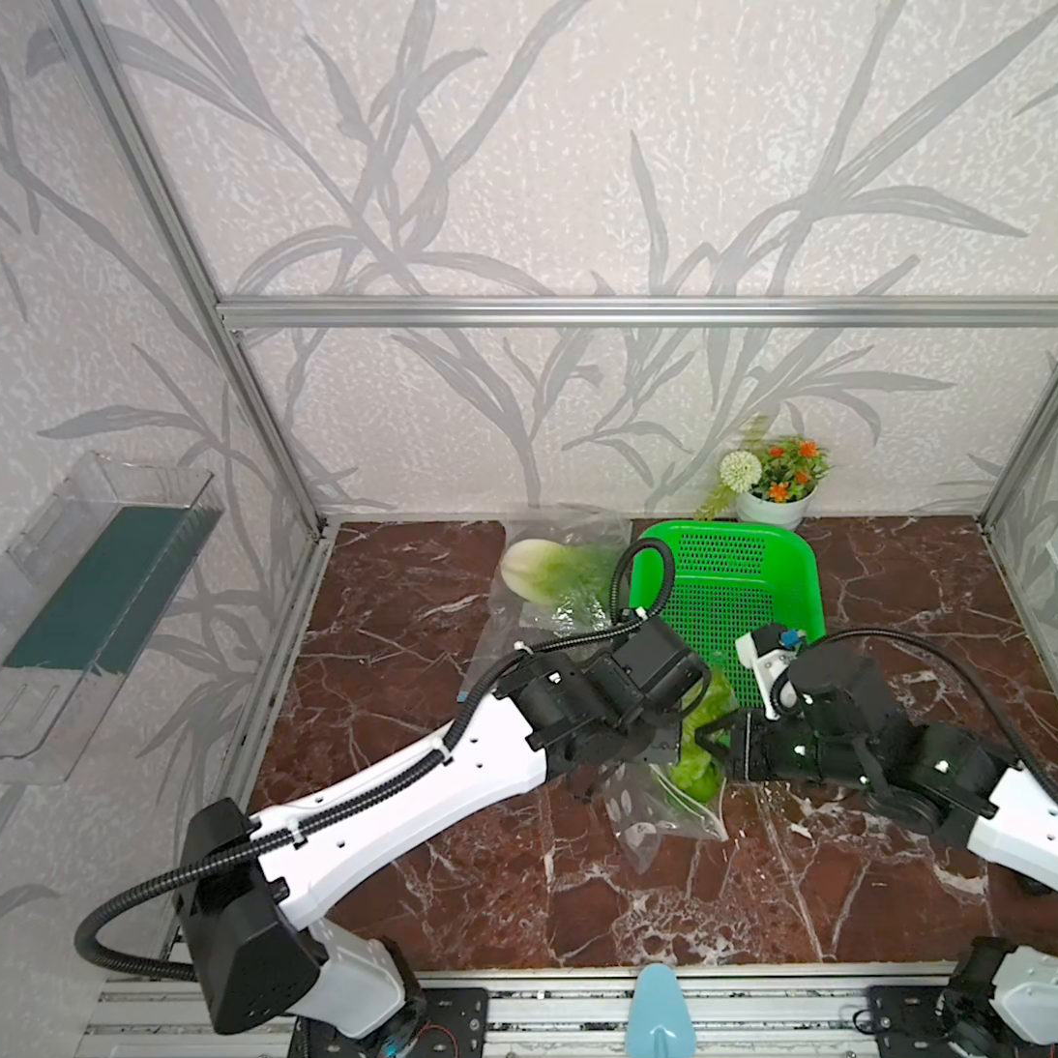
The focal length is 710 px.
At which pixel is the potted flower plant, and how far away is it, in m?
(773, 484), 1.101 m
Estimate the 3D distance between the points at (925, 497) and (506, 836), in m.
0.898
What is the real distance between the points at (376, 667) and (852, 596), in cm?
73.7
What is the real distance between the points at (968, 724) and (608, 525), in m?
0.591
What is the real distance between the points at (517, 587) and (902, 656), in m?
0.585
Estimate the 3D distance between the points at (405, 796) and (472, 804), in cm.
4.9
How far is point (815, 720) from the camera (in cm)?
57.4
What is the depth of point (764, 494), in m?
1.114
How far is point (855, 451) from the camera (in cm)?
117.5
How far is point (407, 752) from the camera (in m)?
0.469
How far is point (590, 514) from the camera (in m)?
1.117
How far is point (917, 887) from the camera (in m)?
0.845
